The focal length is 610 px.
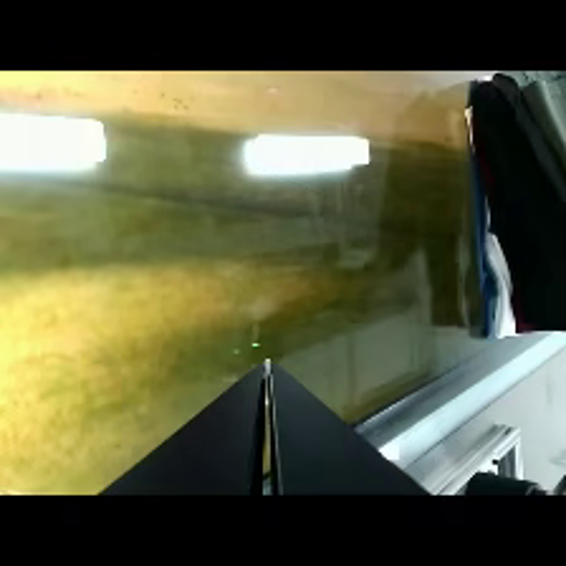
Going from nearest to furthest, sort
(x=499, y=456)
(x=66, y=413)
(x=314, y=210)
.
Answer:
(x=66, y=413) < (x=314, y=210) < (x=499, y=456)

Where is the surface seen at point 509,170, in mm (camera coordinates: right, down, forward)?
(308, -154, 761)

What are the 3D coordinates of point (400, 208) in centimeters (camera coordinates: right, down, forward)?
(16.0, -9.9, 71.1)

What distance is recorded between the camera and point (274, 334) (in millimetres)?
550

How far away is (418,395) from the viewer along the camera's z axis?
0.746 m

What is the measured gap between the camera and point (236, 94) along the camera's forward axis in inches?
20.33

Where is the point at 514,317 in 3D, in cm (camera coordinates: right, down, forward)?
(34.5, 3.4, 83.7)

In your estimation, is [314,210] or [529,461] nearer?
[314,210]

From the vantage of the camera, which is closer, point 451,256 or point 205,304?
point 205,304

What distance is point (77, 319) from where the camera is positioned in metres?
0.408

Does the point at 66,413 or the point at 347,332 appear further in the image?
the point at 347,332

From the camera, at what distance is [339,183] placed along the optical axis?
0.623 metres

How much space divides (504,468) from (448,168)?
439mm

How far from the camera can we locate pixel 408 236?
723mm

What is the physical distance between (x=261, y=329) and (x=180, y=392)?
10.2 cm

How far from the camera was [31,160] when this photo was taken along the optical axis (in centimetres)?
38.4

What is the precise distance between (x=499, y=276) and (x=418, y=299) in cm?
15.5

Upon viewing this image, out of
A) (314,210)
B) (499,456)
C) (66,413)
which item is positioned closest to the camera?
(66,413)

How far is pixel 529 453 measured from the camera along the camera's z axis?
39.25 inches

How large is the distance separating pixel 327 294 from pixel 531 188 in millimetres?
326

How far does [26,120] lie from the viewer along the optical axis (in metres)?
0.382

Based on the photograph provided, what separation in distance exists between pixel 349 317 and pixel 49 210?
344mm

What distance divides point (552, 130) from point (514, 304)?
0.797 feet
